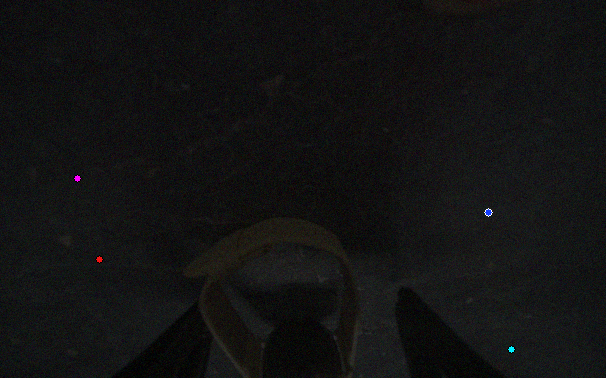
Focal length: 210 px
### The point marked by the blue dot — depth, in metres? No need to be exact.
~0.10 m.

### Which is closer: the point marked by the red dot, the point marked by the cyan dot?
The point marked by the red dot.

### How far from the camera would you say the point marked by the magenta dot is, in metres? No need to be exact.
~0.08 m.

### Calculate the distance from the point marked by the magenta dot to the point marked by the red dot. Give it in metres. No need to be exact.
~0.04 m.

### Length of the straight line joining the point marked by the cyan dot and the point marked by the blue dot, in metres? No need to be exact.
~0.13 m.

